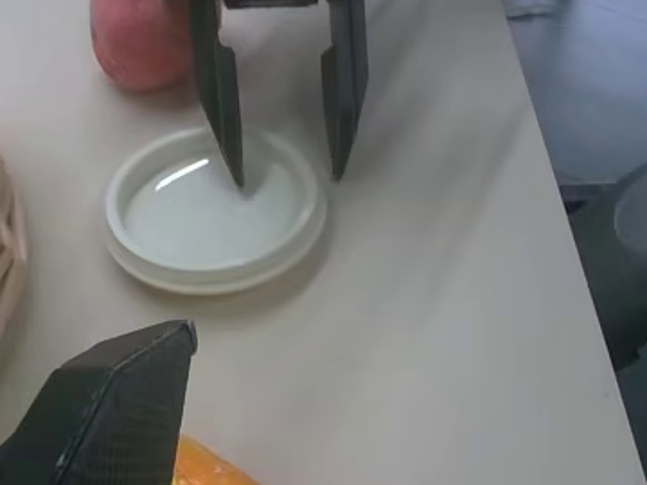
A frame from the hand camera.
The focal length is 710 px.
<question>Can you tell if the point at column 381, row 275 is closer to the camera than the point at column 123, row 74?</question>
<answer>yes</answer>
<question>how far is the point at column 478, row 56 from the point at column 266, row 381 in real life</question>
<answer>The distance is about 7.2 inches.</answer>
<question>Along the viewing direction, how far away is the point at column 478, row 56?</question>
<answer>Around 12.8 inches.</answer>
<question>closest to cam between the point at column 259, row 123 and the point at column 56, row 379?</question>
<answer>It's the point at column 56, row 379.</answer>
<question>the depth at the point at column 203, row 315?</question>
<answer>I'd say 10.0 inches.</answer>
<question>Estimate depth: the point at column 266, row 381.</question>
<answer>Around 9.3 inches.</answer>
